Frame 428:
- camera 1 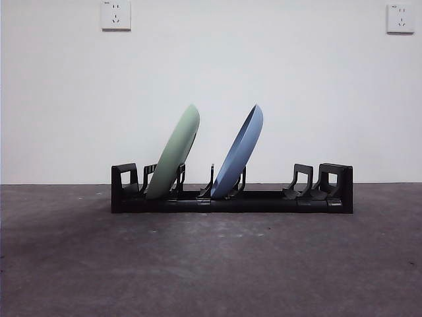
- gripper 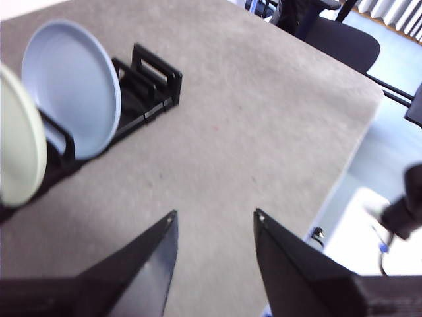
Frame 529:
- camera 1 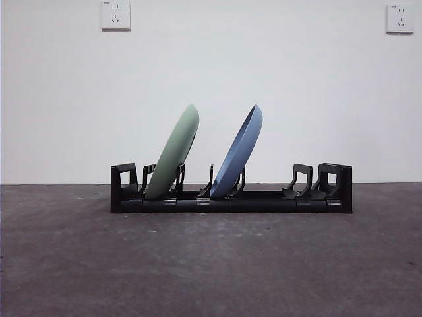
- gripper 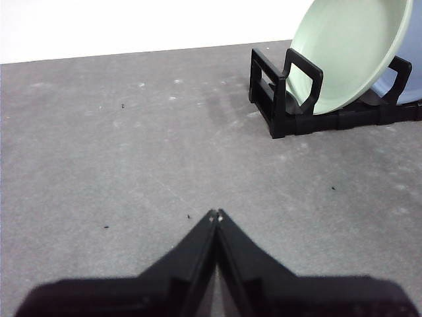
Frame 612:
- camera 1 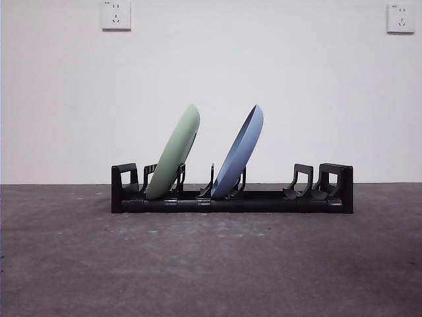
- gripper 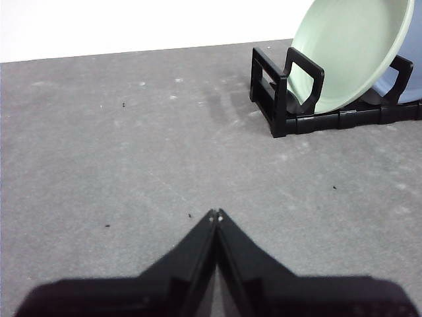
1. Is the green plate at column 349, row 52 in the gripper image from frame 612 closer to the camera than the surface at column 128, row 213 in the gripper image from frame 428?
yes
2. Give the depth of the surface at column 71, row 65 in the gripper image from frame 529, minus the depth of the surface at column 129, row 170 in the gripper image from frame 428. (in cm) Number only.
11.3
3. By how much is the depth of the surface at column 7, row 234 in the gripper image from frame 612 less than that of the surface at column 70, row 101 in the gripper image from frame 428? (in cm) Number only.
20.7
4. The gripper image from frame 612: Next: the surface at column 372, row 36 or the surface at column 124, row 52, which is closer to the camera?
surface at column 372, row 36
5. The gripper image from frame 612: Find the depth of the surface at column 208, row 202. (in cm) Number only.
28.7
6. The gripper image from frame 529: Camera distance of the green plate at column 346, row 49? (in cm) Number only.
38.0
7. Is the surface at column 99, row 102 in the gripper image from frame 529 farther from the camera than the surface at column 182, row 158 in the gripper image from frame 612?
yes
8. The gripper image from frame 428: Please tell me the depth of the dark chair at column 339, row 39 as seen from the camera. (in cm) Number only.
157.6
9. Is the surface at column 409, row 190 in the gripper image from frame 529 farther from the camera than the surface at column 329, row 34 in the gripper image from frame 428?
no
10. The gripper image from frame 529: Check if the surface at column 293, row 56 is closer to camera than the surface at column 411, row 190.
no
